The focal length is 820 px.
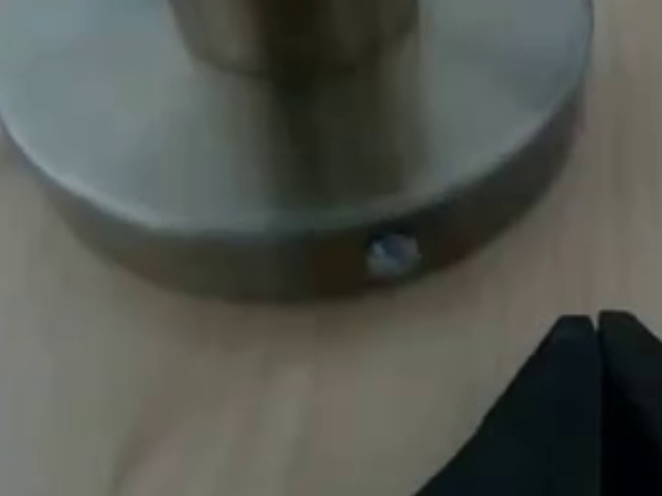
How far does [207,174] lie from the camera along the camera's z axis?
0.122m

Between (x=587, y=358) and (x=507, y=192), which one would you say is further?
(x=507, y=192)

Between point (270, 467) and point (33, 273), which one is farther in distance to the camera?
point (33, 273)

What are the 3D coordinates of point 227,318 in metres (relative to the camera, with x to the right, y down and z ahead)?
(-0.014, 0.010, 0.128)

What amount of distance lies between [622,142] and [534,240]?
2.8 centimetres

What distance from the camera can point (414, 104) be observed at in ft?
0.408

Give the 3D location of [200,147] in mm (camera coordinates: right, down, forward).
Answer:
(-18, -15, 125)

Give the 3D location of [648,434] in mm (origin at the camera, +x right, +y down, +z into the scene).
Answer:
(29, 17, 72)

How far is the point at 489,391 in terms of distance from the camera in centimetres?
11.5

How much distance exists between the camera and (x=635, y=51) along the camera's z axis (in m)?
0.153

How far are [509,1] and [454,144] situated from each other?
0.112 ft

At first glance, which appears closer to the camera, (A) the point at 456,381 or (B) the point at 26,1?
(A) the point at 456,381

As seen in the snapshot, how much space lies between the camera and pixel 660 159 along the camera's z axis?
135 mm

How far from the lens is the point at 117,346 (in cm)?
13.0

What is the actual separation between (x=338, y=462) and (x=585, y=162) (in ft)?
0.213

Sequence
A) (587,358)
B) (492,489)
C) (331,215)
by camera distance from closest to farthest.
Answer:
(492,489) < (587,358) < (331,215)

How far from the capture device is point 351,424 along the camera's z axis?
0.116m

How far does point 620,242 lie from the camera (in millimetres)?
126

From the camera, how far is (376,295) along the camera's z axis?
0.126m

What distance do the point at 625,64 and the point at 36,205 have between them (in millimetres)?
108

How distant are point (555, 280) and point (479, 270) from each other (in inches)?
0.47

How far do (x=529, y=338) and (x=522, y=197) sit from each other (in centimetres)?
2.3

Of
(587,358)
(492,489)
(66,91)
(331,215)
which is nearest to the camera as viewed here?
(492,489)
